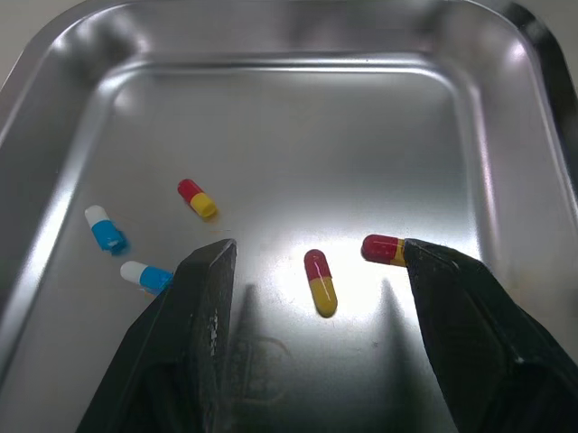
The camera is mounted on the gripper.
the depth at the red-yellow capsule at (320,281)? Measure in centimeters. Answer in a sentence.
Looking through the camera, the red-yellow capsule at (320,281) is about 11.8cm away.
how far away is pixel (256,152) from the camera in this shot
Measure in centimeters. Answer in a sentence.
From the lens, pixel (256,152) is about 14.5cm away.
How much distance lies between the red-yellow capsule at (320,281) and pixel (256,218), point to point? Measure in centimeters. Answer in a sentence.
The actual distance between the red-yellow capsule at (320,281) and pixel (256,218) is close to 3.4cm.
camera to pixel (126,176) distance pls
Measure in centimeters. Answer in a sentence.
Measured from the camera, pixel (126,176) is 14.6cm away.
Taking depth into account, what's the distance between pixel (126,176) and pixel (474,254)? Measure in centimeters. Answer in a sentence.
The straight-line distance between pixel (126,176) and pixel (474,254) is 13.7cm.
